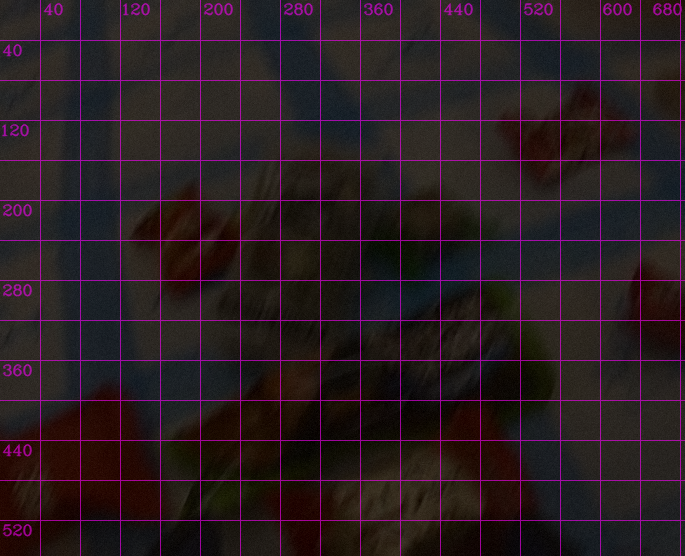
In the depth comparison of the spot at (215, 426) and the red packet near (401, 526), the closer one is the red packet near (401, 526).
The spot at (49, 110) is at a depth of 394 millimeters.
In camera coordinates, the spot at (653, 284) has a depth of 212 millimeters.
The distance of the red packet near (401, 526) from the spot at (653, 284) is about 113 millimeters.
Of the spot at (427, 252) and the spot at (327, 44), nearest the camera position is the spot at (427, 252).
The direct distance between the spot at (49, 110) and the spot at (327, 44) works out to 165 millimeters.
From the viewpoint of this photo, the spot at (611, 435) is 197 millimeters away.
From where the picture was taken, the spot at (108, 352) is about 253 millimeters away.
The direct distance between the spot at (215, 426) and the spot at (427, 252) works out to 95 millimeters.
